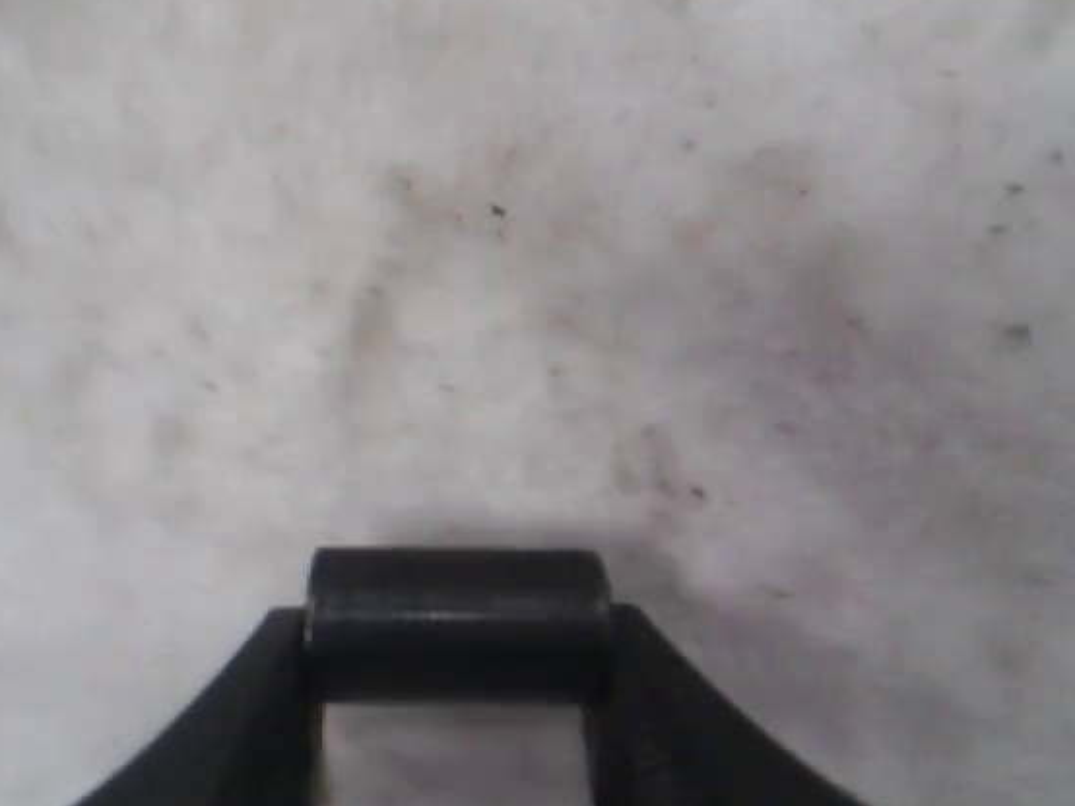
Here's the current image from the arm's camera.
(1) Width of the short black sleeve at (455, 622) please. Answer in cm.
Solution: My estimate is 1.7 cm.
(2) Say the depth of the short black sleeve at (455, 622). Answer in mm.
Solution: Maybe 107 mm.
